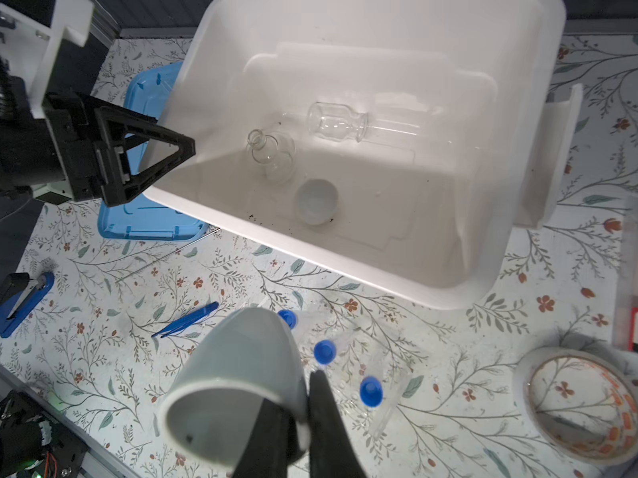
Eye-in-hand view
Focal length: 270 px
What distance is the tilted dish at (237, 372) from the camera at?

73mm.

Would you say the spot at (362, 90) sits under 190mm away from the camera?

No.

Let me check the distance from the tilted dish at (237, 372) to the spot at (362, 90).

352mm.

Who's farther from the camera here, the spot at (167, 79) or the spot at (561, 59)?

The spot at (167, 79).

